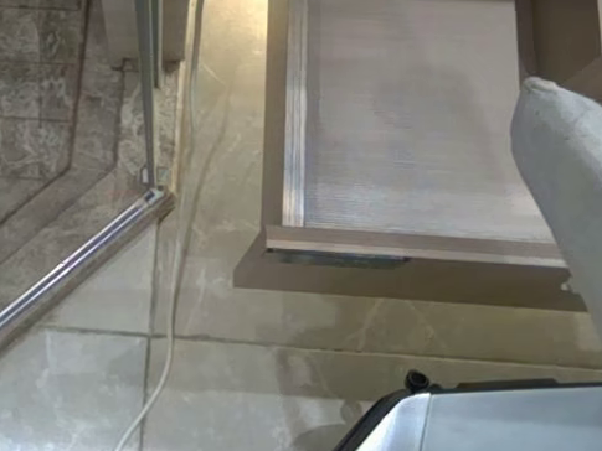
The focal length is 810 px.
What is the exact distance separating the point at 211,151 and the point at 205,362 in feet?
0.84

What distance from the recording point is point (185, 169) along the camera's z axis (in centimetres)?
100.4

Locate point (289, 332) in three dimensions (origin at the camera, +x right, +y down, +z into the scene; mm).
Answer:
(-21, 126, 986)

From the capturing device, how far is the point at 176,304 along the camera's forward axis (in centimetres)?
96.4

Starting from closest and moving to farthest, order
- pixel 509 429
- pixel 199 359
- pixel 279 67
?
pixel 279 67, pixel 509 429, pixel 199 359

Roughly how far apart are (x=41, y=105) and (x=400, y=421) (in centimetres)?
55.8

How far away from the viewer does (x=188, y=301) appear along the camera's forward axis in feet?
3.17

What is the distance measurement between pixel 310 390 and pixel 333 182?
1.006 feet

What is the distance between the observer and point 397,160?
2.605ft

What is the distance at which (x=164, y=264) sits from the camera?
3.184 feet

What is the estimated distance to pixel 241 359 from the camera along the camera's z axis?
966mm

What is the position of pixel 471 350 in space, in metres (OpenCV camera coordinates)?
(0.189, 0.145, 1.030)

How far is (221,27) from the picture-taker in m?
1.03

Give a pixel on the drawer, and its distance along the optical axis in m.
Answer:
(410, 102), 0.806 m

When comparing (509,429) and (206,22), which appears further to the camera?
(206,22)

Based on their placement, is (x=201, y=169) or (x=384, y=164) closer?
(x=384, y=164)

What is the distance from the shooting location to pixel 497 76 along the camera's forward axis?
830 millimetres

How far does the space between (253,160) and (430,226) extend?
29.6 cm
